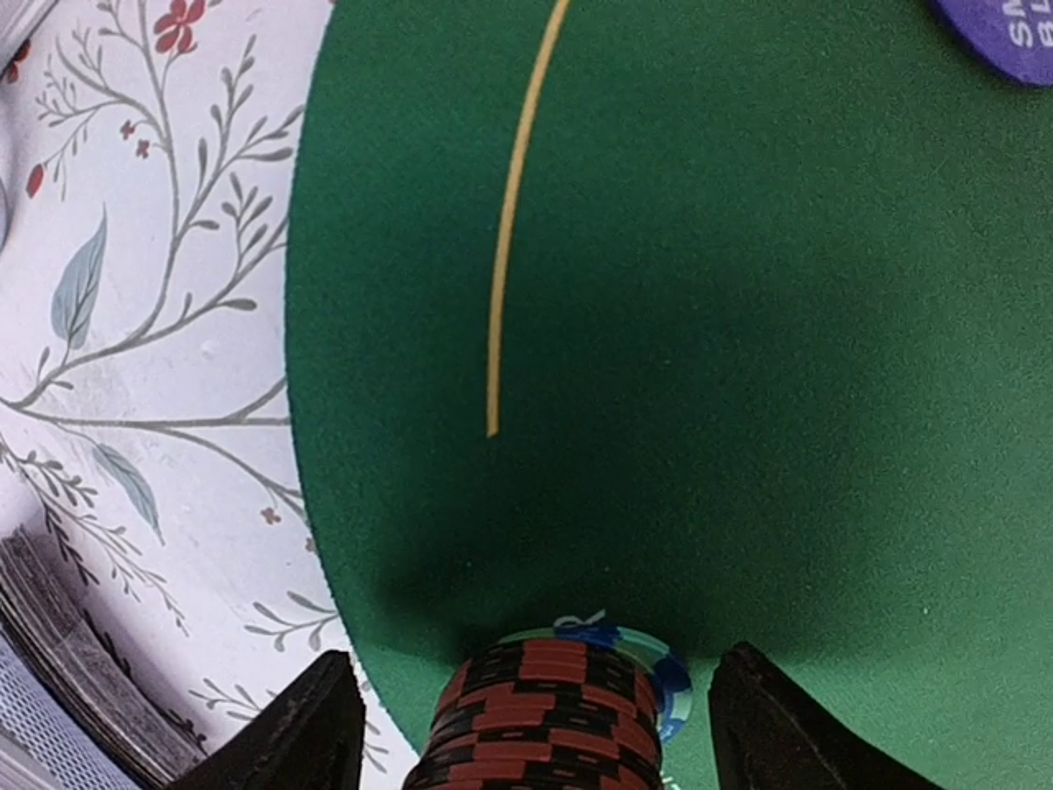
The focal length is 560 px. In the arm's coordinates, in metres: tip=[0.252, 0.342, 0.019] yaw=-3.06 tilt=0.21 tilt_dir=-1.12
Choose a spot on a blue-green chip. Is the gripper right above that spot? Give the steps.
Blue-green chip: pixel (634, 639)
Going straight down, the gripper lands at: (539, 651)
Offset right in the picture ≈ 0.018 m
Offset up in the picture ≈ 0.005 m
Picture right, in the arm's axes = (cos(yaw), sin(yaw)) = (cos(-3.06), sin(-3.06)) = (-0.997, -0.082)
Picture up, in the arm's axes = (-sin(yaw), cos(yaw)) = (0.082, -0.997)
Move = offset right × picture right + offset up × picture up = 0.018 × (-0.997, -0.082) + 0.005 × (0.082, -0.997) = (-0.018, -0.006) m
Target = tip + move = (0.252, 0.342) + (-0.018, -0.006) = (0.234, 0.336) m
Length of the move = √((-0.018)² + (-0.006)²) = 0.019 m
Lined up (within 0.02 m)? 0.019 < 0.02, so yes
